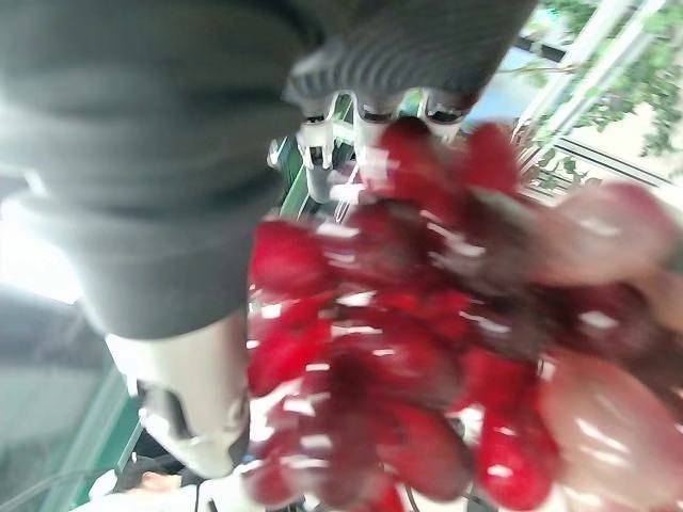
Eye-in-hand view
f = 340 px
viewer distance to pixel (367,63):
2.6 inches.
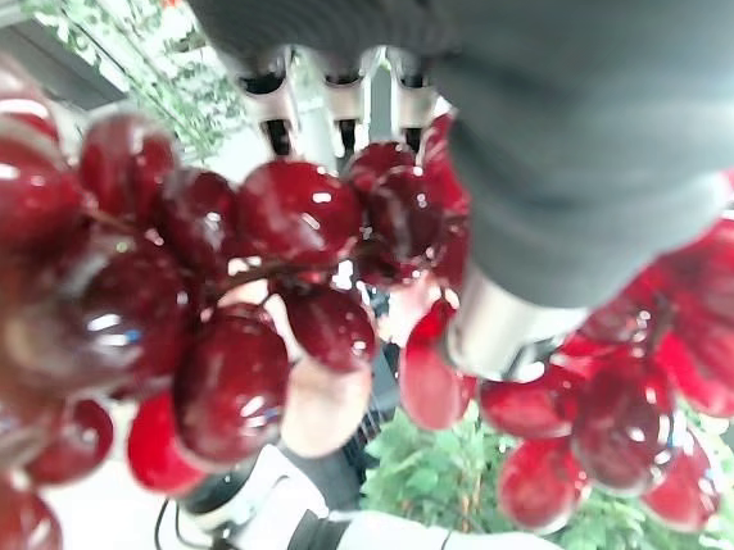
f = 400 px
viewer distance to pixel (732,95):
1.7 inches.
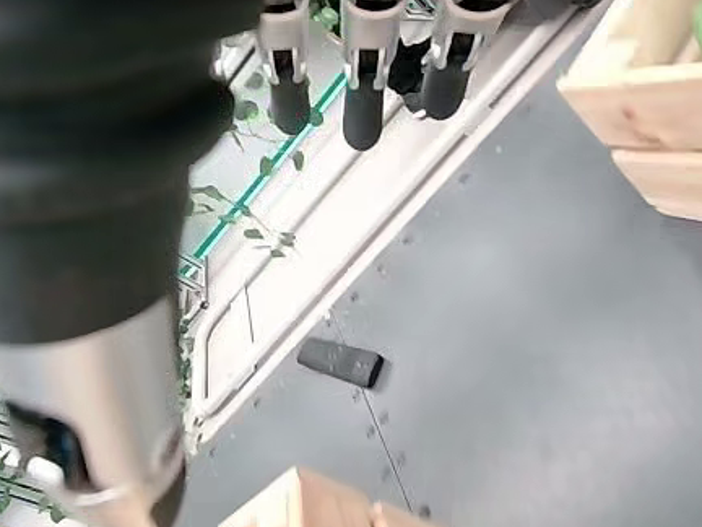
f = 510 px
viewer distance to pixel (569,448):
13.3 inches.
